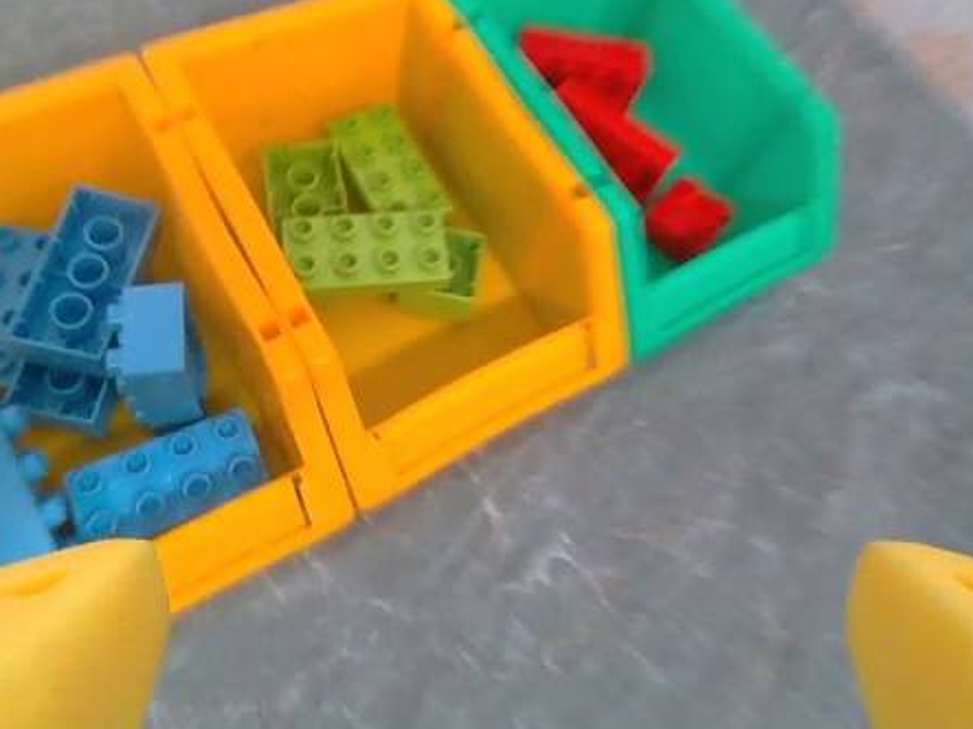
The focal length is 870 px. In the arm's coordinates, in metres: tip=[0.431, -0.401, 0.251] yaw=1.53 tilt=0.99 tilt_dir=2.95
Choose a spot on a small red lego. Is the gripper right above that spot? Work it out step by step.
Small red lego: at (688, 218)
Spot straight below the gripper: (353, 703)
Offset right in the image ≈ 0.133 m
Offset up in the image ≈ 0.198 m
Image right, in the arm's axes = (cos(yaw), sin(yaw)) = (cos(1.53), sin(1.53)) = (0.041, 0.999)
Image up, in the arm's axes = (-sin(yaw), cos(yaw)) = (-0.999, 0.041)
Move = offset right × image right + offset up × image up = 0.133 × (0.041, 0.999) + 0.198 × (-0.999, 0.041) = (-0.192, 0.141) m
New position = tip + move = (0.431, -0.401) + (-0.192, 0.141) = (0.239, -0.260) m
Distance to move = √((-0.192)² + 0.141²) = 0.238 m
Lined up (within 0.02 m)? 0.238 ≥ 0.02, so no
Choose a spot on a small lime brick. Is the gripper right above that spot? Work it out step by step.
Small lime brick: at (385, 163)
Spot straight below the gripper: (353, 703)
Offset right in the image ≈ -0.006 m, after correcting for the viewing angle (in raw pixels, the point is right of the landing spot)
Offset up in the image ≈ 0.210 m
Image right, in the arm's axes = (cos(yaw), sin(yaw)) = (cos(1.53), sin(1.53)) = (0.041, 0.999)
Image up, in the arm's axes = (-sin(yaw), cos(yaw)) = (-0.999, 0.041)
Move = offset right × image right + offset up × image up = -0.006 × (0.041, 0.999) + 0.210 × (-0.999, 0.041) = (-0.210, 0.003) m
New position = tip + move = (0.431, -0.401) + (-0.210, 0.003) = (0.221, -0.398) m
Distance to move = √((-0.210)² + 0.003²) = 0.210 m
Lined up (within 0.02 m)? 0.210 ≥ 0.02, so no
